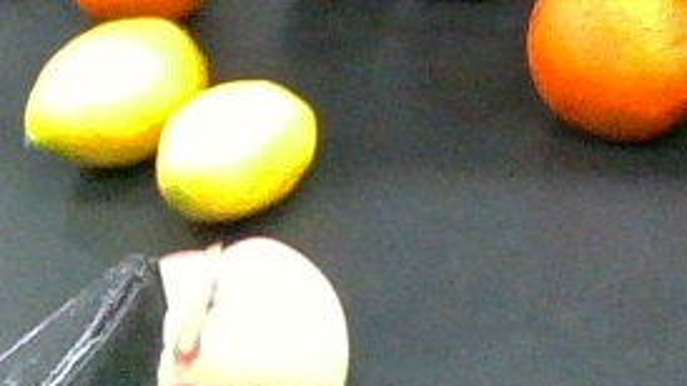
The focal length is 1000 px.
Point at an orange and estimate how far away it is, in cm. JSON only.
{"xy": [623, 33], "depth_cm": 49.8}
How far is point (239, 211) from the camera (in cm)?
45.7
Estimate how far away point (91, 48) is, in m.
0.500
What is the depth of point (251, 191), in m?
0.456
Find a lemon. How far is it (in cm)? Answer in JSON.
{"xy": [239, 146], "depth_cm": 45.5}
